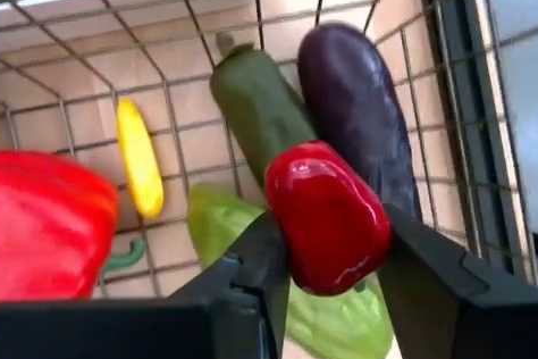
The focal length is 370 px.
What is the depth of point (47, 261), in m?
0.139
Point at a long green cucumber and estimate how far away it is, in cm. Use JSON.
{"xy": [260, 103], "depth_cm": 17.8}
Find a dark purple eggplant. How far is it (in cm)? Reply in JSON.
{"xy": [352, 111], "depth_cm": 17.4}
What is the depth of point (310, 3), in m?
0.214
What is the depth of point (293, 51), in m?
0.213
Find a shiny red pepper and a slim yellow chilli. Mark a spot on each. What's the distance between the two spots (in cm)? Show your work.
Shiny red pepper: at (15, 219), depth ≈ 13.8 cm
Slim yellow chilli: at (140, 155), depth ≈ 19.4 cm
Offset in the image plane ≈ 3.6 cm
Depth offset = 19.4 - 13.8 = 5.6 cm
Straight-line distance = √(offset in the image plane² + depth offset²) = √(3.6² + 5.6²) = 6.7 cm
